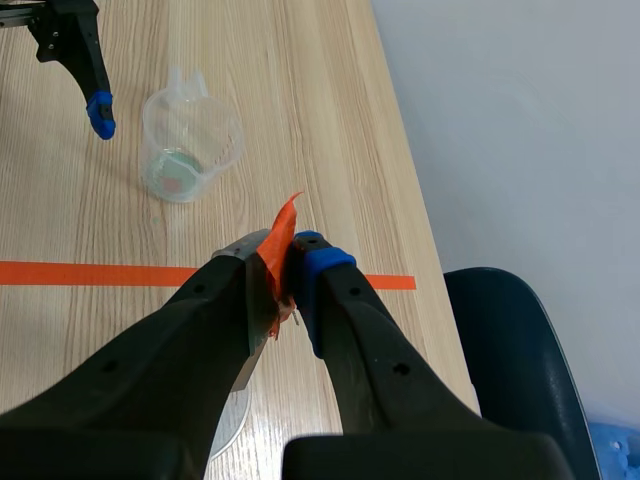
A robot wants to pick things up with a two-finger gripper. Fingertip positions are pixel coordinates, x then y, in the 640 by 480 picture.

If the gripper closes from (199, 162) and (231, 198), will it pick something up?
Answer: Yes

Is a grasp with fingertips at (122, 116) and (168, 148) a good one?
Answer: Yes

